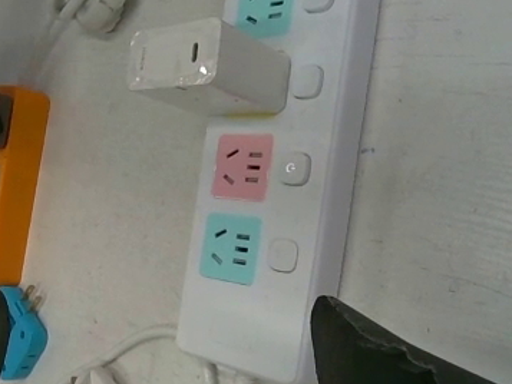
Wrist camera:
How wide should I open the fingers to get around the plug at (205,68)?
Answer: 76 millimetres
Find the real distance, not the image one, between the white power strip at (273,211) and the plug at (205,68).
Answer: 77 millimetres
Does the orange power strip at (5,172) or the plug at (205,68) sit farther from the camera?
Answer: the orange power strip
